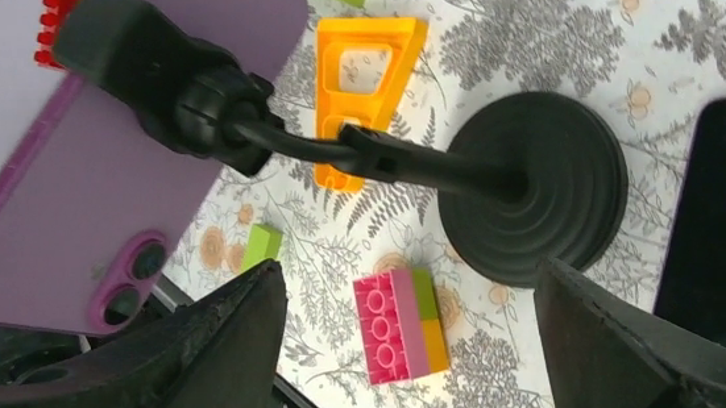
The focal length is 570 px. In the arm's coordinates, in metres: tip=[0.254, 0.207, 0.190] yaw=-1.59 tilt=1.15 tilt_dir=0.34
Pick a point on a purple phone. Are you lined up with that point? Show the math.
Purple phone: pixel (79, 220)
Going straight down, the gripper lands at: (633, 275)
Gap right in the picture ≈ -0.089 m
Gap up in the picture ≈ 0.015 m
Picture right, in the arm's axes = (cos(yaw), sin(yaw)) = (cos(-1.59), sin(-1.59)) = (-0.019, -1.000)
Picture up, in the arm's axes = (-sin(yaw), cos(yaw)) = (1.000, -0.019)
Move = gap right × picture right + gap up × picture up = -0.089 × (-0.019, -1.000) + 0.015 × (1.000, -0.019) = (0.017, 0.089) m
Target = tip + move = (0.254, 0.207) + (0.017, 0.089) = (0.271, 0.296) m
Distance to move = √(0.017² + 0.089²) = 0.091 m
Lined up (within 0.02 m)? 0.091 ≥ 0.02, so no
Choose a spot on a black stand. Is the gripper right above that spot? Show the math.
Black stand: pixel (529, 177)
Going straight down, the gripper lands at: (633, 275)
Gap right in the picture ≈ -0.048 m
Gap up in the picture ≈ 0.054 m
Picture right, in the arm's axes = (cos(yaw), sin(yaw)) = (cos(-1.59), sin(-1.59)) = (-0.019, -1.000)
Picture up, in the arm's axes = (-sin(yaw), cos(yaw)) = (1.000, -0.019)
Move = gap right × picture right + gap up × picture up = -0.048 × (-0.019, -1.000) + 0.054 × (1.000, -0.019) = (0.055, 0.047) m
Target = tip + move = (0.254, 0.207) + (0.055, 0.047) = (0.309, 0.254) m
Distance to move = √(0.055² + 0.047²) = 0.072 m
Lined up (within 0.02 m)? 0.072 ≥ 0.02, so no
